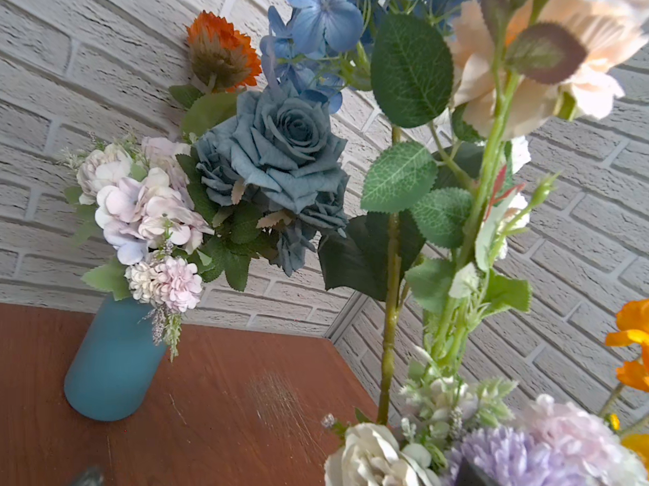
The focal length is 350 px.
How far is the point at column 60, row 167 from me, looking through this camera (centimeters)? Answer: about 43.7 cm
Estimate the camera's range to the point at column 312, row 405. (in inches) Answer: about 26.4 in
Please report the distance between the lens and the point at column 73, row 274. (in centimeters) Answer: about 50.7 cm
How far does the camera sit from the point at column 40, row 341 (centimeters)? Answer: about 42.9 cm
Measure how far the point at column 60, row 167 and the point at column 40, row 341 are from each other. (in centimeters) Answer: about 22.2 cm
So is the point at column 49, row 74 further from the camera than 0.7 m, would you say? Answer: no
